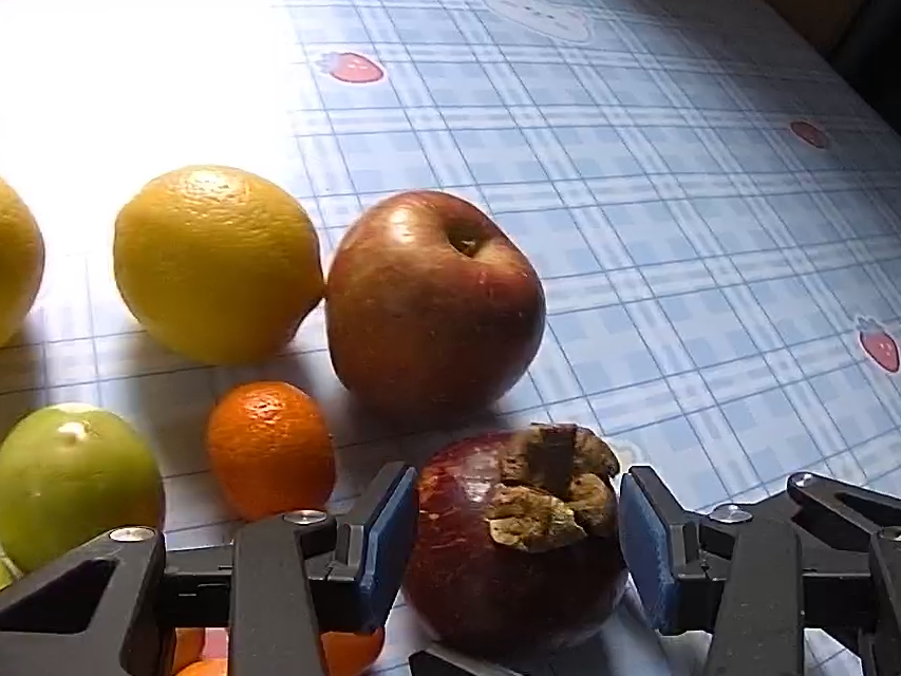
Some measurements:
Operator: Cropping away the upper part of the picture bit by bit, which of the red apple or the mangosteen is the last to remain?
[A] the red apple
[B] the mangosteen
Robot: B
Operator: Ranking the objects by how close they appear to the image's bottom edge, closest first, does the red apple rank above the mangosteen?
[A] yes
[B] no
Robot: B
